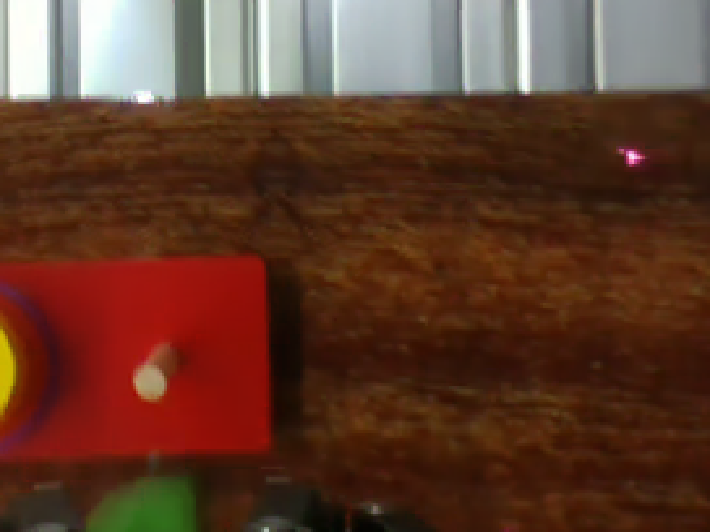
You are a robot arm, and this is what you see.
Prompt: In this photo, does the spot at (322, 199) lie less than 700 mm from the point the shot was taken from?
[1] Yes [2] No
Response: 1

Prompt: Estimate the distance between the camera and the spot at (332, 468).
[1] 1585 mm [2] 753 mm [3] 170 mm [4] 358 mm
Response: 4

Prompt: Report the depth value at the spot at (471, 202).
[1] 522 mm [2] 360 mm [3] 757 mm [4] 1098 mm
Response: 2

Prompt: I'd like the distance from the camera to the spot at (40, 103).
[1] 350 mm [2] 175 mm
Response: 1

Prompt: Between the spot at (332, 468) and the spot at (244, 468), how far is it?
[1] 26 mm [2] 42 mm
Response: 1

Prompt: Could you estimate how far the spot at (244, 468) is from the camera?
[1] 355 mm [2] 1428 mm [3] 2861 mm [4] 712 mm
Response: 1

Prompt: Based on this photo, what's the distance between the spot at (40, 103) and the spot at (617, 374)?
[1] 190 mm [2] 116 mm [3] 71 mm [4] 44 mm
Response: 1

